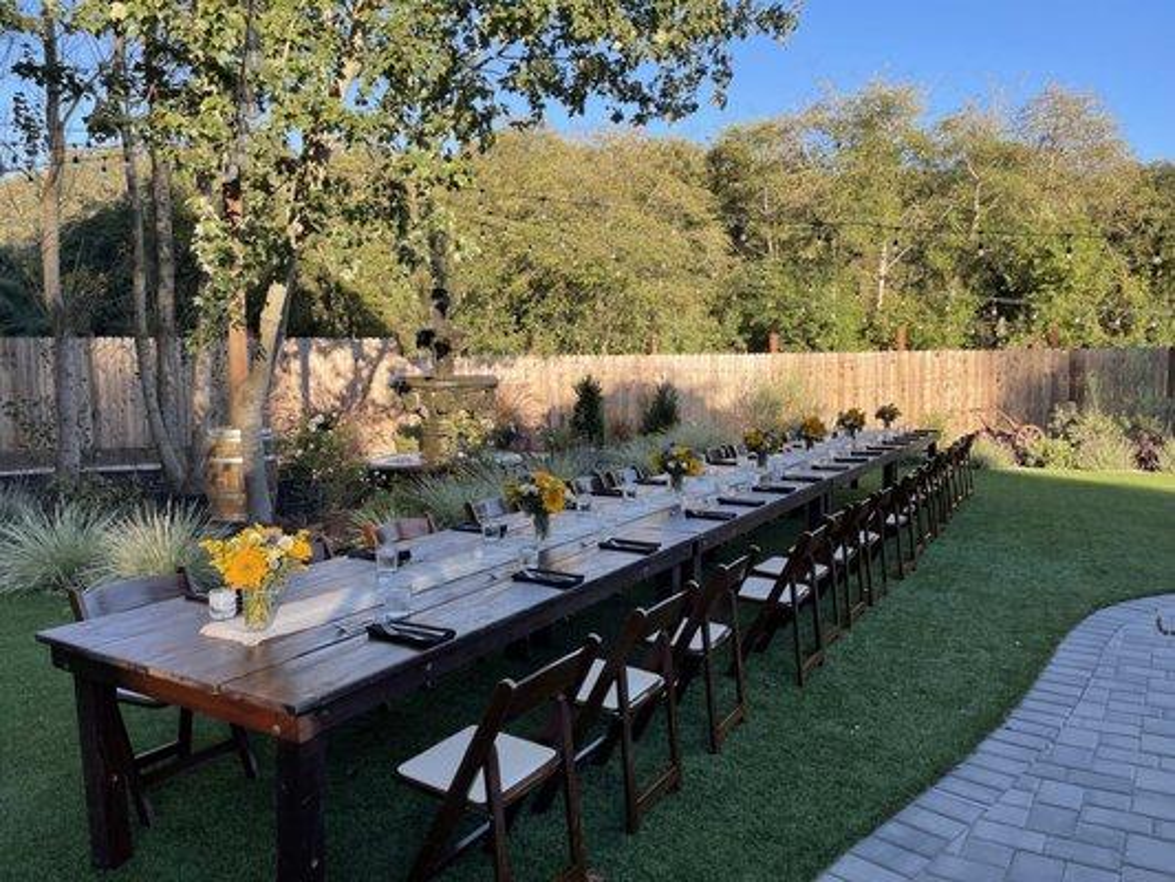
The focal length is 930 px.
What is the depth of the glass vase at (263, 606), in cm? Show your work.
Edge pixels: (261, 587), (261, 631)
Actual size ≈ 14.2 cm
Size in pixels = 631 - 587 = 44 px
Depth = focal length · actual size / size in pixels = 930 · 14.2 / 44 = 300.1 cm
